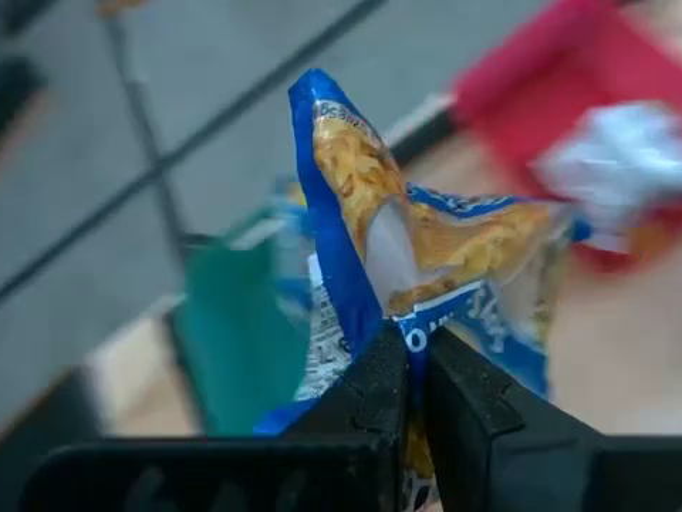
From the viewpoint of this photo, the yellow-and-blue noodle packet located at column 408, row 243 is 10.1 centimeters away.
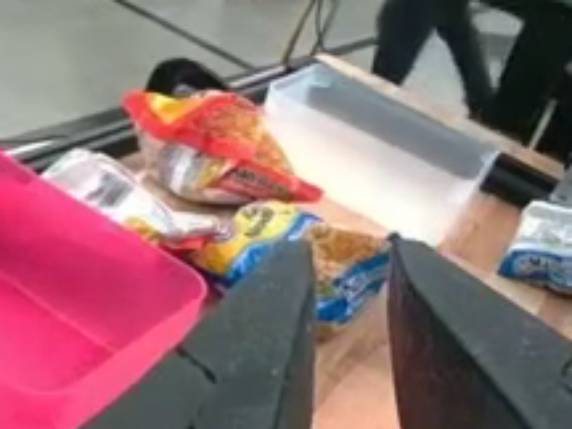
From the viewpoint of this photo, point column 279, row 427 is 6.5 centimeters away.
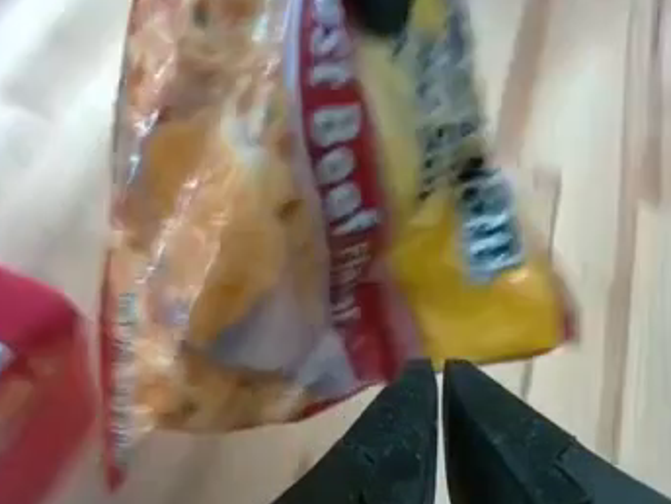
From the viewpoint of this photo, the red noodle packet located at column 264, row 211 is 11.2 centimeters away.
